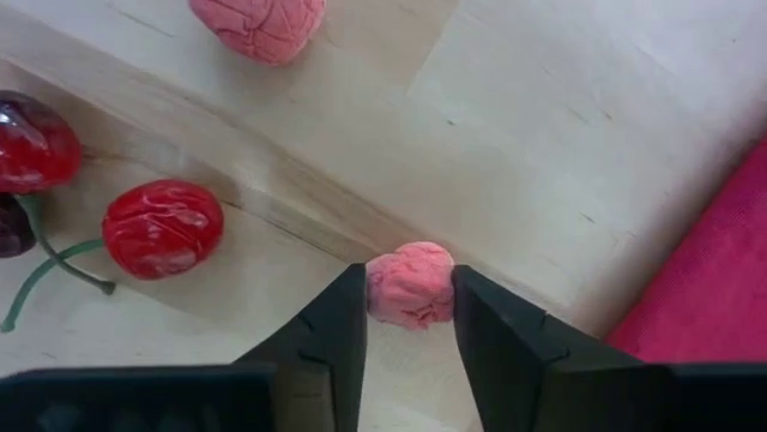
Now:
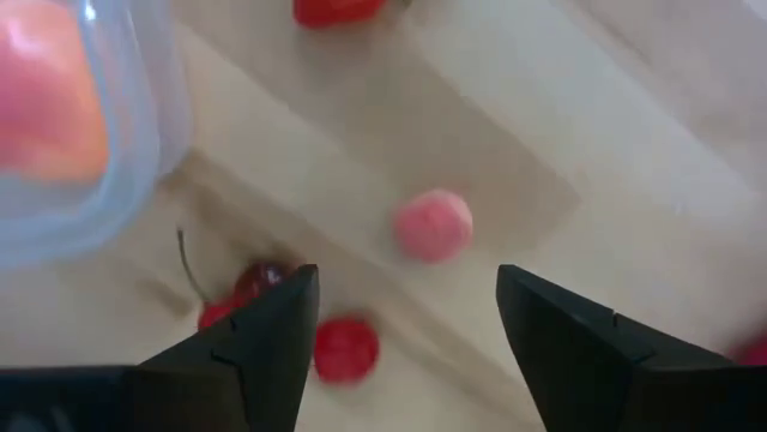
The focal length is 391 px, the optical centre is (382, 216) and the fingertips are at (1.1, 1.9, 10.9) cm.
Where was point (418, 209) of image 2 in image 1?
out of view
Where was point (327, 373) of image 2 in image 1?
[138, 264]
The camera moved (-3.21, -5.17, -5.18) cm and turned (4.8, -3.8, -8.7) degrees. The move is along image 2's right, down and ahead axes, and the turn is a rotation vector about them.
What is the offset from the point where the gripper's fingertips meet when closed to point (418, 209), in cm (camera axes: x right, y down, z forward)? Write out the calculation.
Match in image 1: out of view, so can't triangulate
Estimated depth ≈ 14.1 cm
Right of the camera = (x - centre x) · depth / focal length = (418 - 382) · 14.1 / 391 = 1.3 cm
Down from the camera = (y - centre y) · depth / focal length = (209 - 216) · 14.1 / 391 = -0.3 cm
From the fingertips = (right, down, depth) - fingertips = (1.3, -0.3, 14.1) - (1.1, 1.9, 10.9) = (0.2, -2.2, 3.2) cm
Is that point where the fingertips would close? no
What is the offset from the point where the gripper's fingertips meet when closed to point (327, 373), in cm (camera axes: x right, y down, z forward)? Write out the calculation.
Match in image 1: (138, 264)
Lens distortion: small
Corrected for the turn = (138, 264) rotated by (-4.8, 3.8, 8.7) degrees = (164, 260)
Disparity in x = 164 - 327 = -163 px
Pixels from centre = 164 - 382 = -218 px
Depth = (focal length · move right - pixels from centre · move ahead) / disparity = (391 · (-3.21) - (-218) · (-5.18)) / (-163) = (-1255.11 - 1129.24) / (-163) = -2384.35 / (-163) = 14.6 cm
Right of the camera = (x - centre x) · depth / focal length = (327 - 382) · 14.6 / 391 = -2.1 cm
Down from the camera = (y - centre y) · depth / focal length = (373 - 216) · 14.6 / 391 = 5.9 cm
From the fingertips = (right, down, depth) - fingertips = (-2.1, 5.9, 14.6) - (1.1, 1.9, 10.9) = (-3.2, 4.0, 3.7) cm
Is that point where the fingertips would close? no
